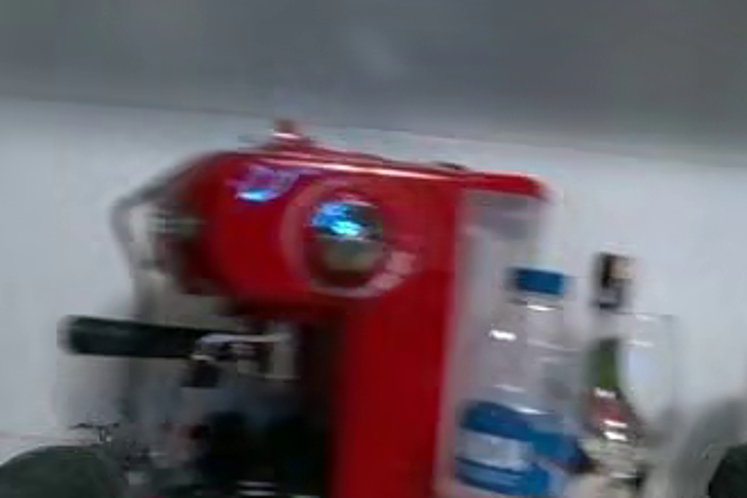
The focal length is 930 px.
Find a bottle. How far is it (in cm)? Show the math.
Location: (510, 449)
Edges: (452, 463), (555, 480)
Size in the image = √((555 - 452)² + (480 - 463)²) = 104 px
Physical size ≈ 5.2 cm
Distance from the camera = focal length × physical size / size in the image = 930 × 5.2 / 104 = 46.5 cm
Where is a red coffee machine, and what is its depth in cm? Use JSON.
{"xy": [354, 263], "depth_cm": 56.6}
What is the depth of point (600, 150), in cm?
84.0
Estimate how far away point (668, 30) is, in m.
0.839
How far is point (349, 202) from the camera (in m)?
0.565
